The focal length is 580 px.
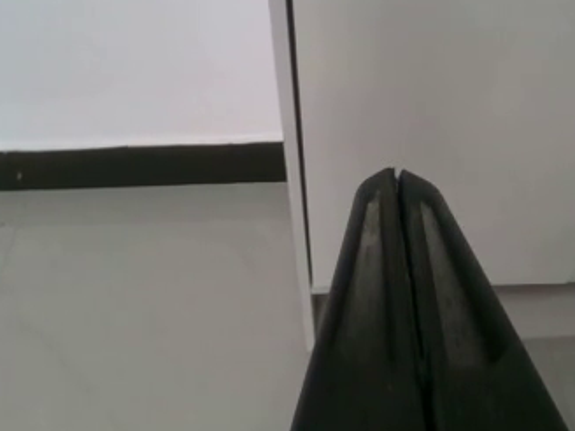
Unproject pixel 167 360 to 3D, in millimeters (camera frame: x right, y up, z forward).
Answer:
(-126, -153, 620)

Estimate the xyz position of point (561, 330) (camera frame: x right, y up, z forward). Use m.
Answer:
(0.306, -0.129, 0.604)

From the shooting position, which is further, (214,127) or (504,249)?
(214,127)

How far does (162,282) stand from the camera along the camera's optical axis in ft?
2.208

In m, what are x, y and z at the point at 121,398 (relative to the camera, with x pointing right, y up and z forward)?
(-0.167, -0.187, 0.599)

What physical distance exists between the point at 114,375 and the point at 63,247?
0.596 ft

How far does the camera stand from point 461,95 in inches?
13.21

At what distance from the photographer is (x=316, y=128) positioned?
35.9cm

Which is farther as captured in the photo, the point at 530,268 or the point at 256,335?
the point at 256,335

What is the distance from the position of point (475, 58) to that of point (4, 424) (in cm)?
56.1

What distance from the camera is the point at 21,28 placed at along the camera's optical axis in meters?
0.602

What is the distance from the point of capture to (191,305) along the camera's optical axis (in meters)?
0.654

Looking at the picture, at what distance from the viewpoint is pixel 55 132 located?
69.9 cm

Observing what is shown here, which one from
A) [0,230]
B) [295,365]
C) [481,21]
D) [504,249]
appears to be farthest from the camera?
[0,230]

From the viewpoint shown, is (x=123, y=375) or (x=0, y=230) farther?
(x=0, y=230)

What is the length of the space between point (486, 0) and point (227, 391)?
456 mm

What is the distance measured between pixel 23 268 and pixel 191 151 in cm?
23.7

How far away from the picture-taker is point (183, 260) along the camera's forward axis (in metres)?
0.689

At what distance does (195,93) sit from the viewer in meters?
0.656

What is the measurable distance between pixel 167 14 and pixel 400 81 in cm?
34.0

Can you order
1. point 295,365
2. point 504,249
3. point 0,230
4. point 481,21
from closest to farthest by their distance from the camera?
1. point 481,21
2. point 504,249
3. point 295,365
4. point 0,230

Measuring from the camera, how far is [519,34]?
0.302m

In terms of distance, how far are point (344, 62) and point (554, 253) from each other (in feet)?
0.875
